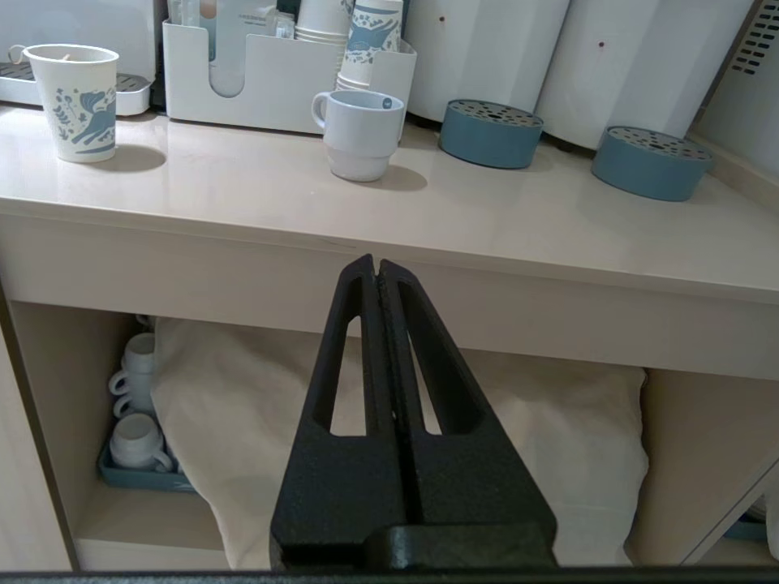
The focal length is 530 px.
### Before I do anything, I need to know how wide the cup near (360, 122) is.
Something like 7.4 centimeters.

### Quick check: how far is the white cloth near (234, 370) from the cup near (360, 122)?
The distance is about 38.9 centimeters.

